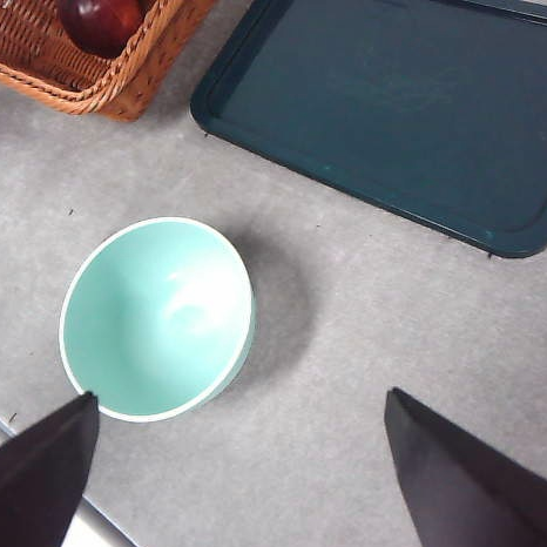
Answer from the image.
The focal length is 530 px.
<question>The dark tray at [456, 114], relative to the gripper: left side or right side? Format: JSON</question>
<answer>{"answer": "right"}</answer>
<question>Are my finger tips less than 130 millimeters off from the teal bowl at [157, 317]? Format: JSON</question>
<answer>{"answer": false}</answer>
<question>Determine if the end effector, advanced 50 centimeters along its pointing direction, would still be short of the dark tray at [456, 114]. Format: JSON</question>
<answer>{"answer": false}</answer>
